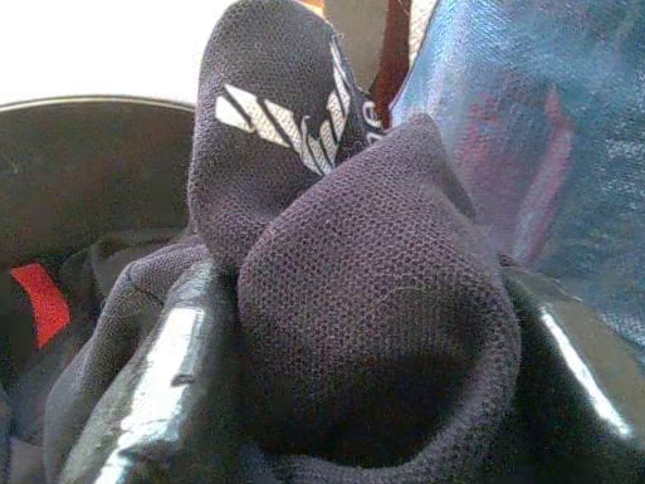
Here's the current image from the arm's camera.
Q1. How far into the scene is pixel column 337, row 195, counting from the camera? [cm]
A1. 7.5 centimetres

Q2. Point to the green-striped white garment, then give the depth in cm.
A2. I can't answer that: there isn't a green-striped white garment in the photo.

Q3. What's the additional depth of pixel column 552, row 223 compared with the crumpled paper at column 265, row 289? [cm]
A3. I can't answer that: there isn't a crumpled paper in the photo.

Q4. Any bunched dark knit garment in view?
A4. yes

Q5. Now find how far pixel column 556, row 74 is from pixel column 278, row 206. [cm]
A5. 23.7 centimetres

